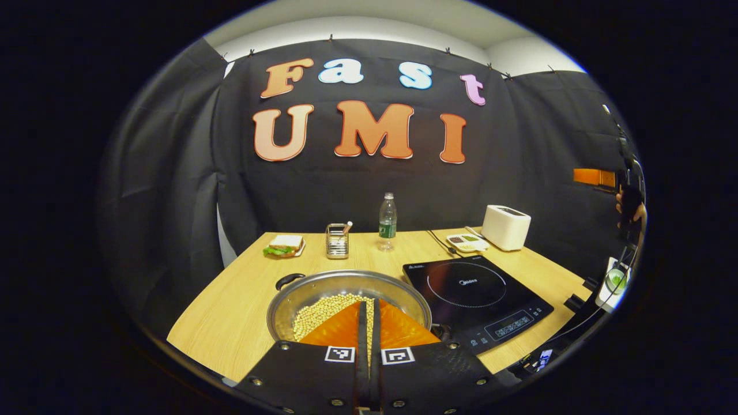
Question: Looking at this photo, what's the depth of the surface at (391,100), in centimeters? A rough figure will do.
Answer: 73 centimeters

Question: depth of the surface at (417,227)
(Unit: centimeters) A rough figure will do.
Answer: 95 centimeters

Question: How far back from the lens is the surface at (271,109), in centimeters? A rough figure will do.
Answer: 67 centimeters

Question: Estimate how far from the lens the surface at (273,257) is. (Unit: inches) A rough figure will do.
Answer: 22 inches

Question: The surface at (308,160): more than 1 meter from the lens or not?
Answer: No

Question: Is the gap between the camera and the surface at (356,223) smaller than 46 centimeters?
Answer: No

